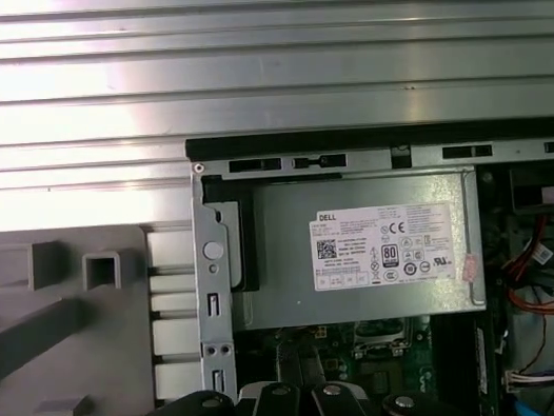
How far away from the viewer does the power supply at (358, 256) sit? Answer: 22.5 cm
Which has the lower depth value, the spot at (112, 82) or the spot at (307, 268)? Answer: The spot at (307, 268)
Is the spot at (276, 80) further away from the camera than the spot at (258, 319)? Reply YES or NO. Answer: YES
How far apart are the spot at (112, 82) and the power supply at (358, 256) in real space, point to point? Answer: 28.6 cm
In this picture, how far from the camera is the spot at (535, 103)? Answer: 39.3 cm
